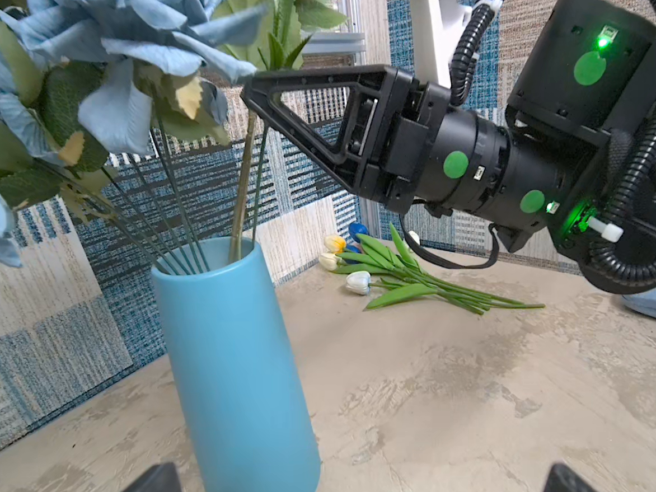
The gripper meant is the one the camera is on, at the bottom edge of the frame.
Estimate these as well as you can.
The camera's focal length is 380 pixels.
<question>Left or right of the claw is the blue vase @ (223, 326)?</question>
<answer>Left.</answer>
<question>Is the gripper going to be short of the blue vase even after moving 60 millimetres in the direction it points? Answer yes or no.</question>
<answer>Yes.</answer>
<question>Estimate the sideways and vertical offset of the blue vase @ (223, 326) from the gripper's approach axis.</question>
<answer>Left by 83 millimetres / down by 51 millimetres.</answer>
